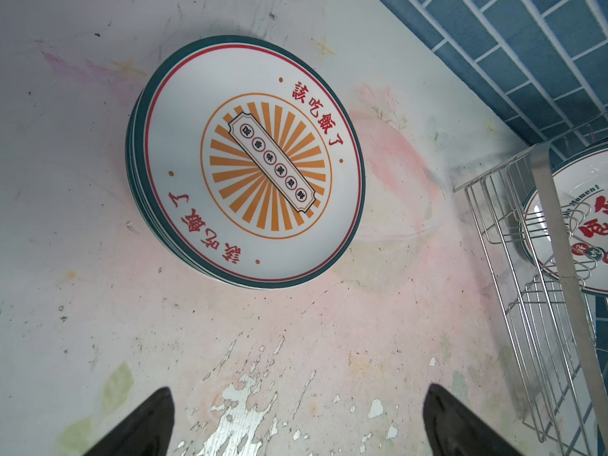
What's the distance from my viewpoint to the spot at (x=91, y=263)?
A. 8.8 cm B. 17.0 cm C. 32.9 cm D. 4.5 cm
B
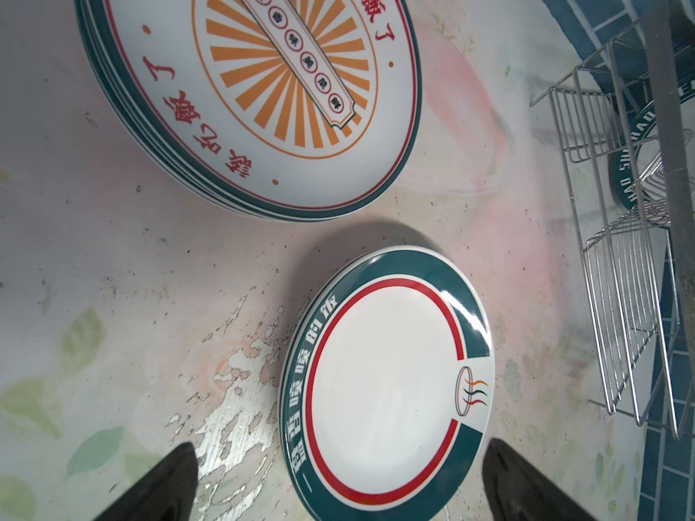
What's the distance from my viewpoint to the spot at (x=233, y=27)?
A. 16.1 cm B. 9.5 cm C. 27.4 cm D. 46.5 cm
A
